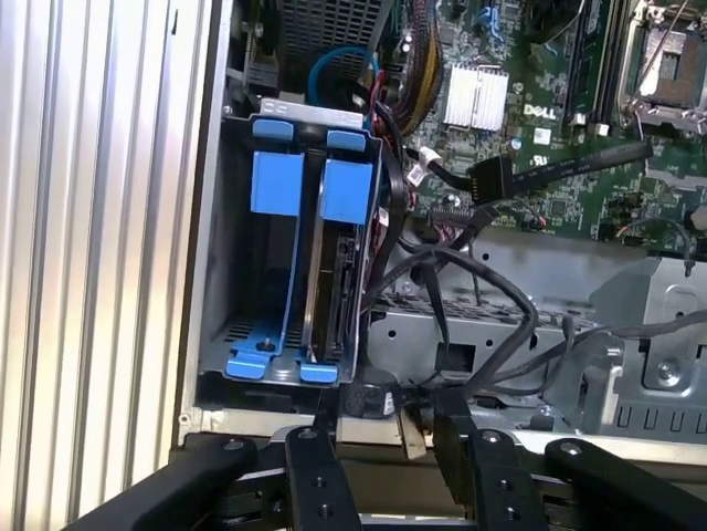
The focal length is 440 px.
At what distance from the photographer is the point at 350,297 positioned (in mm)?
202

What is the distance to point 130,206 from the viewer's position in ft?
1.076

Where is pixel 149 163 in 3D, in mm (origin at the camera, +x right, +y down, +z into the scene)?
(-154, -81, 327)

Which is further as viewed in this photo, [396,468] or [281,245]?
[281,245]

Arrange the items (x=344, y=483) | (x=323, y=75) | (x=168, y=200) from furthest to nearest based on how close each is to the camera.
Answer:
(x=168, y=200)
(x=323, y=75)
(x=344, y=483)

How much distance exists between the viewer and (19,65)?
310 mm

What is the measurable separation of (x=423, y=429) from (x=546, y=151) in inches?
10.57

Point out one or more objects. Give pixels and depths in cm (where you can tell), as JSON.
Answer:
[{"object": "black wire connector", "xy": [371, 398]}, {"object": "disk", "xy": [328, 291], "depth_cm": 20.0}, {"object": "grey metal bracket", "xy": [619, 364], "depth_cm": 21.0}]

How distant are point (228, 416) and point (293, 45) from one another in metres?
0.200

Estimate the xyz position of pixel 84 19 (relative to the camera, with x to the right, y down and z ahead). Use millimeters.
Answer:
(-196, -182, 314)

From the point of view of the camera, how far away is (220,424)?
0.596 ft

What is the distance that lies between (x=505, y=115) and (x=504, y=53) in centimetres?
4.5

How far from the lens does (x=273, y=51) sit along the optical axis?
8.37 inches

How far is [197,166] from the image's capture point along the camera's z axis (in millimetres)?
173

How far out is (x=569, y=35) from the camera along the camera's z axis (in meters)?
0.328

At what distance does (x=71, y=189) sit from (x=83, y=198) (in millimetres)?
10

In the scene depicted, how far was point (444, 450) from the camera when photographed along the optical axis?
128mm
